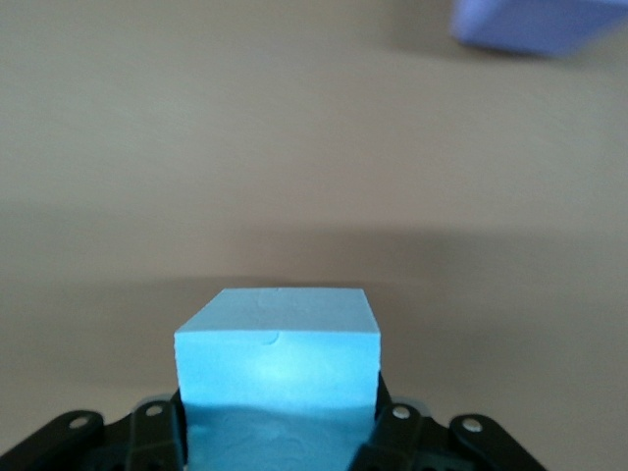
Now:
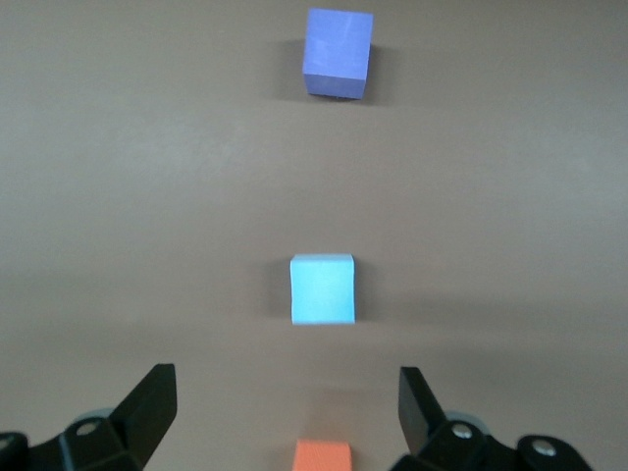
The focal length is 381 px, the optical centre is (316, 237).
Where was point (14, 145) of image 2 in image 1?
out of view
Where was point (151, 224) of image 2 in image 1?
[132, 298]
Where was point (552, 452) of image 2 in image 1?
on the gripper
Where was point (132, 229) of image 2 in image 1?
[94, 307]
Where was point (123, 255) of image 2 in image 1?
[77, 357]
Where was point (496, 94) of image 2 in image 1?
out of view
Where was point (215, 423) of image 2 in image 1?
out of view
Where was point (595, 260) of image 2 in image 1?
out of view
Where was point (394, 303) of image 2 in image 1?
[586, 436]
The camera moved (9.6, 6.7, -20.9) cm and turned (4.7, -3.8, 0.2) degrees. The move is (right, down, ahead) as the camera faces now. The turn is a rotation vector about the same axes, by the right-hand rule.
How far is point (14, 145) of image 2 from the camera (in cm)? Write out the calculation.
Match in image 1: out of view, so can't triangulate
Estimated depth ~ 42.8 cm
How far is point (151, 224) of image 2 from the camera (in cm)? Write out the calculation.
Match in image 1: (132, 298)
Lens distortion: small
With the camera's turn undone = (132, 298) rotated by (-4.7, 3.8, -0.2) degrees = (160, 329)
Disparity in y = 329 - 224 = 105 px
Pixels from centre = 329 - 237 = 92 px
Depth = (focal length * move down - pixels from centre * move ahead) / disparity = (381 * 6.7 - 92 * (-20.9)) / 105 = (2552.7 - (-1922.8)) / 105 = 4475.5 / 105 = 42.6 cm
